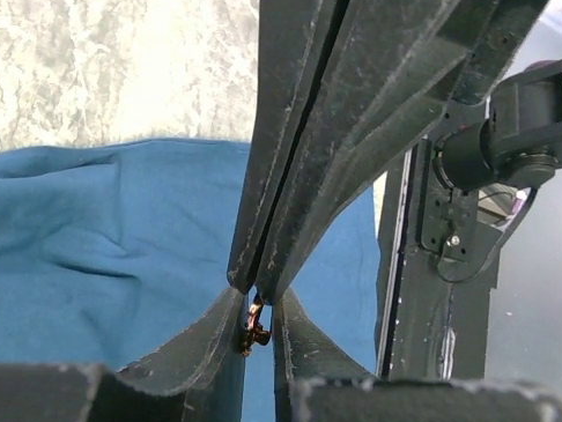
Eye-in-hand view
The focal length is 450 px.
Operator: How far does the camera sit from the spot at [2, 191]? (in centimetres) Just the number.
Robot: 27.0
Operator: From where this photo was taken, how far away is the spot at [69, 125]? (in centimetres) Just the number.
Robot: 34.0
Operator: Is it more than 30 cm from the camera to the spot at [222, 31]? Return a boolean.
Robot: true
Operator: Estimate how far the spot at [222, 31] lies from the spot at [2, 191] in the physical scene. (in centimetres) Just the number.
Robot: 23.3
